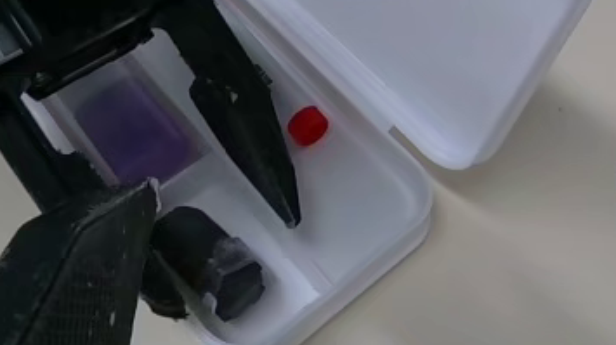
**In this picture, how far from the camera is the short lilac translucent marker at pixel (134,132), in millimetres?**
241

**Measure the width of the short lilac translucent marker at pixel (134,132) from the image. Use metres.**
0.028

